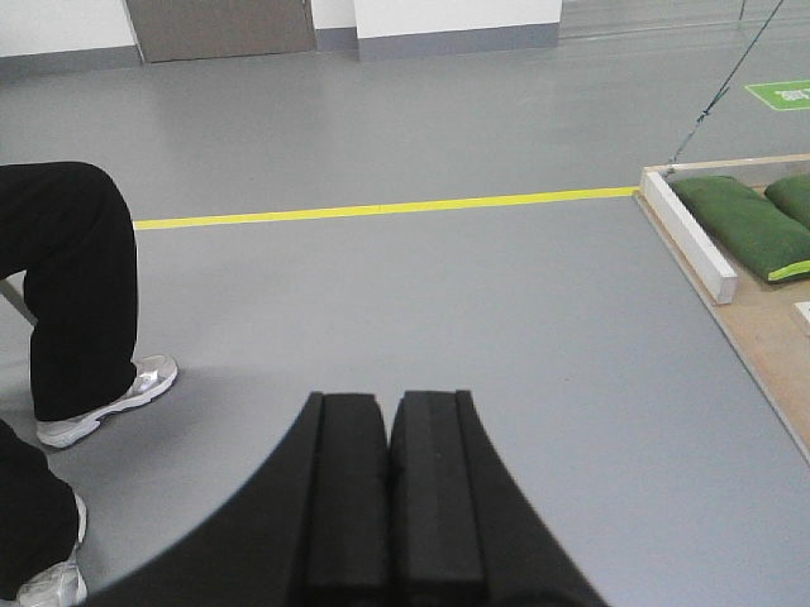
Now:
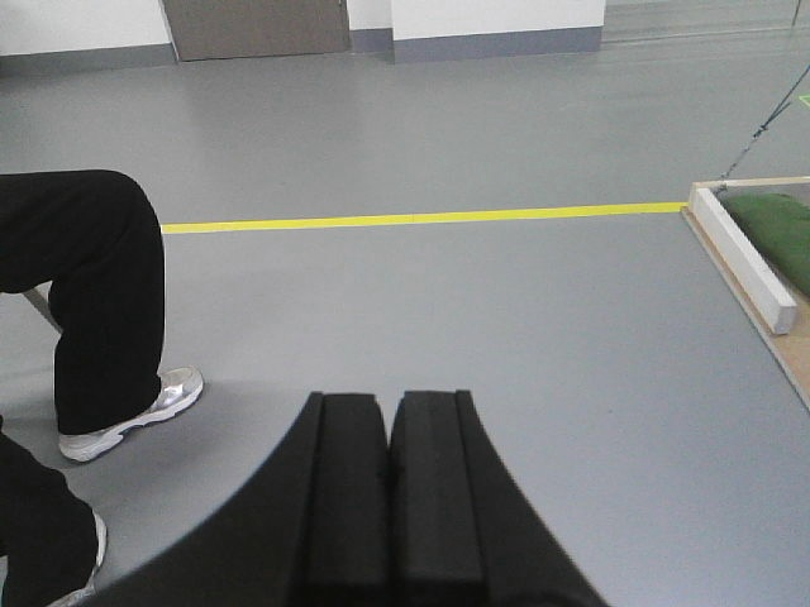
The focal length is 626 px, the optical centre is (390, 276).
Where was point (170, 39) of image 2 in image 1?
[135, 41]
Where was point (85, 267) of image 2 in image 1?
[59, 255]
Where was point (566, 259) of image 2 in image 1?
[526, 243]
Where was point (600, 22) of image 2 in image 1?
[557, 18]
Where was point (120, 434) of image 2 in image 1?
[97, 420]
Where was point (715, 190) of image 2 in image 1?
[664, 173]
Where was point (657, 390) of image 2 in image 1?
[610, 358]
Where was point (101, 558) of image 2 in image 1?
[83, 534]
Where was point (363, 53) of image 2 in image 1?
[328, 52]
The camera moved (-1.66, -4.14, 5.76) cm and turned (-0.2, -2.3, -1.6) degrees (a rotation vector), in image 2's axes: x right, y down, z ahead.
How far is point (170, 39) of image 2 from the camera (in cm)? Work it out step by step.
Same point in image 1: (135, 41)
Lens distortion: small
Corrected for the turn = (135, 41) rotated by (0.2, 2.3, 1.6) degrees = (170, 35)
Disparity in y = 35 - 39 = -4 px, too small to triangulate
Depth by eye ~ 331.7 cm
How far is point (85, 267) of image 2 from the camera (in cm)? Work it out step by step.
Same point in image 1: (59, 255)
Lens distortion: small
Corrected for the turn = (59, 255) rotated by (0.2, 2.3, 1.6) degrees = (91, 245)
Disparity in y = 245 - 267 = -22 px
Pixels from centre = 245 - 276 = -31 px
Depth = (focal length * move down - pixels from centre * move ahead) / disparity = (626 * (-4.14) - (-31) * 5.76) / (-22) = (-2591.64 - (-178.56)) / (-22) = -2413.08 / (-22) = 109.7 cm
